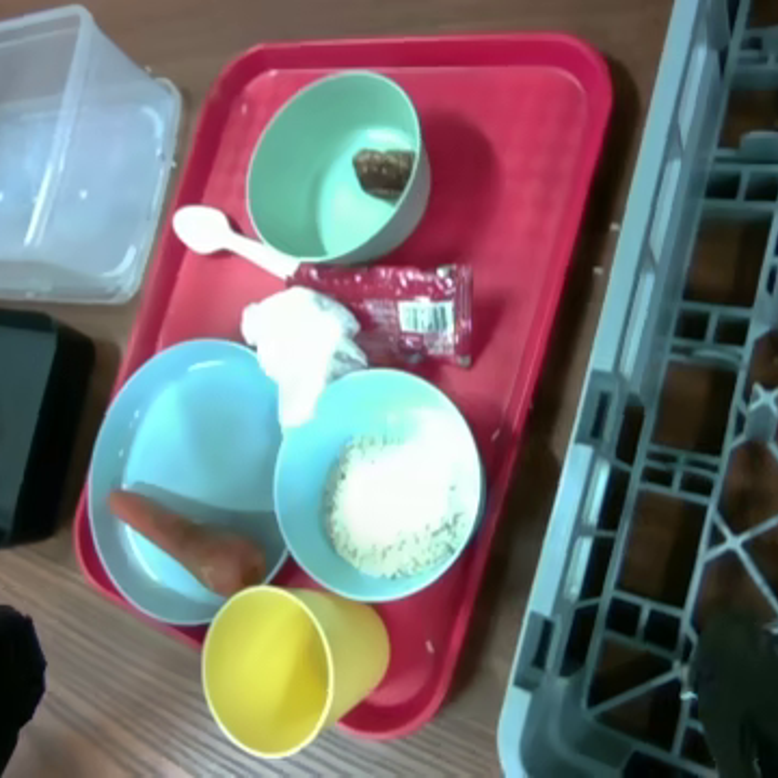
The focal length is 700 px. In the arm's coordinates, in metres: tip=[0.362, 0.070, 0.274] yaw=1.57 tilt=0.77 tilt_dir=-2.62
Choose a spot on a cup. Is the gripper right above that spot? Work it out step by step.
Cup: at (284, 662)
Going straight down, the gripper lands at: (613, 576)
Gap right in the image ≈ -0.168 m
Gap up in the image ≈ -0.047 m
Image right, in the arm's axes = (cos(yaw), sin(yaw)) = (cos(1.57), sin(1.57)) = (0.001, 1.000)
Image up, in the arm's axes = (-sin(yaw), cos(yaw)) = (-1.000, 0.001)
Move = gap right · image right + gap up · image up = -0.168 · (0.001, 1.000) + (-0.047) · (-1.000, 0.001) = (0.047, -0.168) m
Goal = tip + move = (0.362, 0.070) + (0.047, -0.168) = (0.409, -0.098) m
Length of the move = √(0.047² + (-0.168)²) = 0.174 m
Lined up (within 0.02 m)? 0.174 ≥ 0.02, so no
